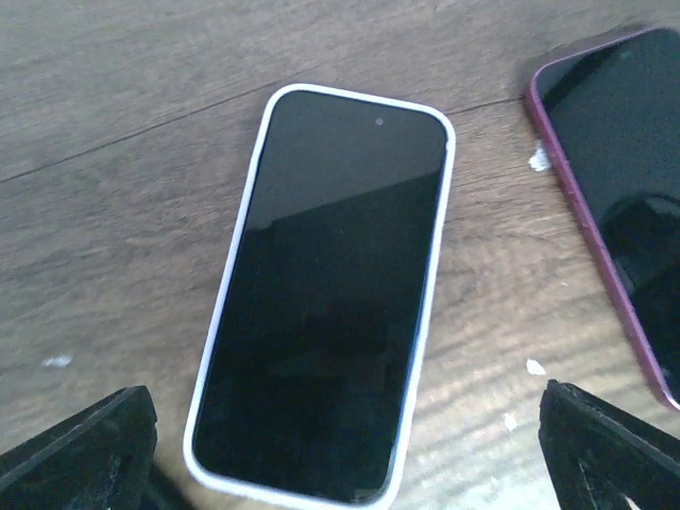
Tell me the distance from the camera to the white-cased phone at (324, 296). [inches]
Answer:
5.9 inches
How far into the scene is the worktop at (95, 181), counting from the camera in inches?
Answer:
6.6 inches
Which has the lower depth value, the spot at pixel (359, 400) or the spot at pixel (556, 181)?
Answer:
The spot at pixel (359, 400)
Tell me the distance from the viewpoint to the spot at pixel (420, 347). [inches]
Answer:
5.9 inches
Quick sanity check: the spot at pixel (431, 318) more than 10 inches out from the camera? Reply YES or NO.
Answer:
NO
The spot at pixel (504, 238) is how far from the camera in inches?
Answer:
6.6 inches
need distance the white-cased phone at (324, 296) to the worktop at (95, 181)
[inches]
Answer:
4.2 inches
In this picture, how far from the camera is the spot at pixel (581, 386) in inches?
Answer:
6.3 inches
